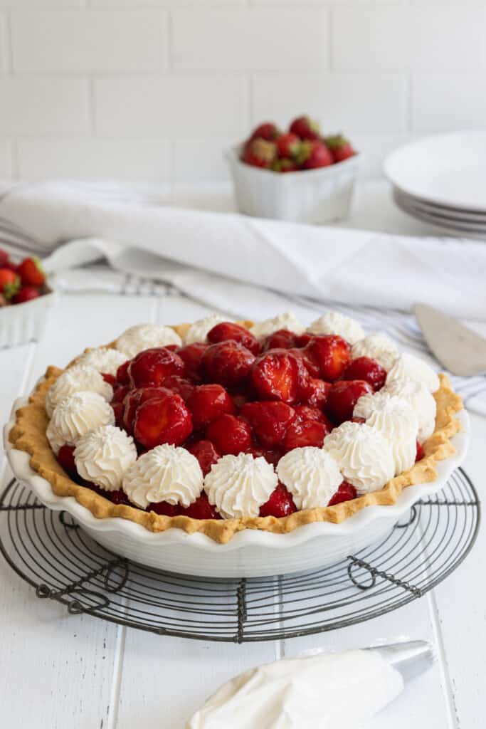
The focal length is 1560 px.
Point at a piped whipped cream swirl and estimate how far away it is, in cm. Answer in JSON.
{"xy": [164, 478], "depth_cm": 86.3}
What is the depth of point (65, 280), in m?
1.353
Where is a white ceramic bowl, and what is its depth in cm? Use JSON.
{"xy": [294, 191], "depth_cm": 138.5}
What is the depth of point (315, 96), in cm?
156.5
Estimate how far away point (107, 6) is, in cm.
151.6
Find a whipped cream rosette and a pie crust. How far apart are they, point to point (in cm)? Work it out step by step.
Whipped cream rosette: pixel (77, 385), depth ~ 96.2 cm
Pie crust: pixel (224, 529), depth ~ 84.2 cm
Gap in the image plane ~ 12.0 cm
Depth gap = 96.2 - 84.2 = 12.0 cm
Distance = sqrt(gap in the image plane**2 + depth gap**2) = sqrt(12.0**2 + 12.0**2) = 17.0 cm
